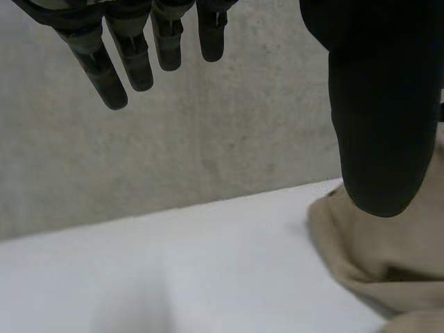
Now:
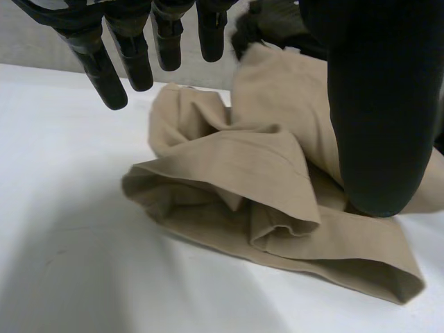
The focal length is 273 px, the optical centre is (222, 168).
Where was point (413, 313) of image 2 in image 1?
out of view
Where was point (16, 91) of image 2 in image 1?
[206, 242]
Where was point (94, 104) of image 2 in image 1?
[259, 239]
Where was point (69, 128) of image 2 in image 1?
[268, 274]
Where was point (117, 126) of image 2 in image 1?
[294, 262]
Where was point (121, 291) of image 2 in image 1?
out of view
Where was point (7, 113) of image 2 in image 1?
[222, 269]
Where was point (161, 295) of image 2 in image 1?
out of view
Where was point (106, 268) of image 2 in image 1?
out of view
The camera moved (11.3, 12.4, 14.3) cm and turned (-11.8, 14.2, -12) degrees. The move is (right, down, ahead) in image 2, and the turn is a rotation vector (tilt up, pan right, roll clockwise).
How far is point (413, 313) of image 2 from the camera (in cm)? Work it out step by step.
Same point in image 1: out of view, so can't triangulate
Estimated depth ≈ 17.6 cm
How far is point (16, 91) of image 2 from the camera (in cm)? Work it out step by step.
Same point in image 1: (206, 242)
Lens distortion: small
Without the rotation = (206, 242) rotated by (11.8, -14.2, 12) degrees = (128, 174)
Shift in x = 128 - 16 = 112 px
Pixels from centre = 128 - 222 = -94 px
Depth = (focal length × move right - pixels from centre × move ahead) / shift = (273 × 11.3 - (-94) × 14.3) / 112 = (3084.9 - (-1344.2)) / 112 = 4429.1 / 112 = 39.5 cm
